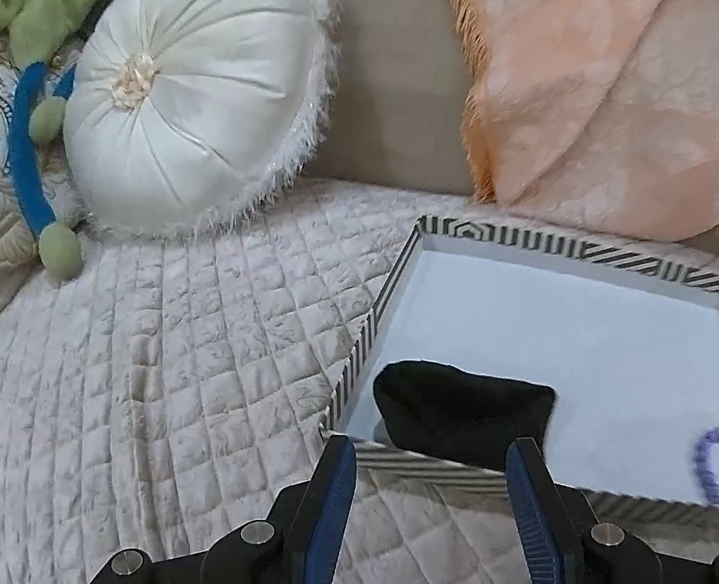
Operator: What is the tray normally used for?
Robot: holding or carrying things
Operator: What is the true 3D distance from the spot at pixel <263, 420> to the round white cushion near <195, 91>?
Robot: My estimate is 33.4cm.
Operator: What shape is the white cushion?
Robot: round
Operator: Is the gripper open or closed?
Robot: open
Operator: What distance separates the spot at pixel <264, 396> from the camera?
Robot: Its depth is about 31.0cm.
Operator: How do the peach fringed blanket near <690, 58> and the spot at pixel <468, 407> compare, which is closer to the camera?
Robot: The spot at pixel <468, 407> is closer to the camera.
